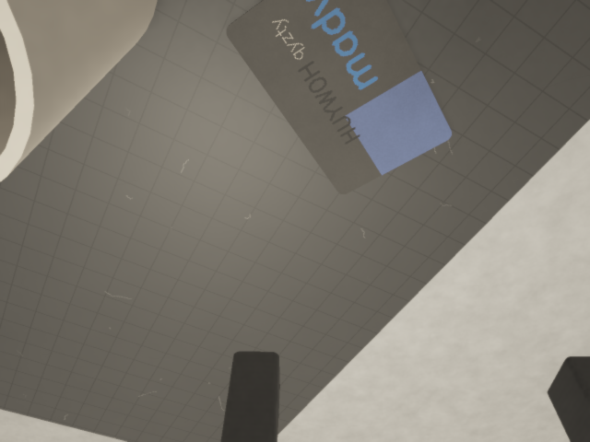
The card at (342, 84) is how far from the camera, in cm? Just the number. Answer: 18
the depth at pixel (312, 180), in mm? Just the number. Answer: 206
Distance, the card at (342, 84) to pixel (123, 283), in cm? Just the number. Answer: 15
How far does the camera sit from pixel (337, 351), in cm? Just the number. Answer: 28
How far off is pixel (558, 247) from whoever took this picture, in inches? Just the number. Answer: 42
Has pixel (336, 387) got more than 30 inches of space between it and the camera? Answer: Yes
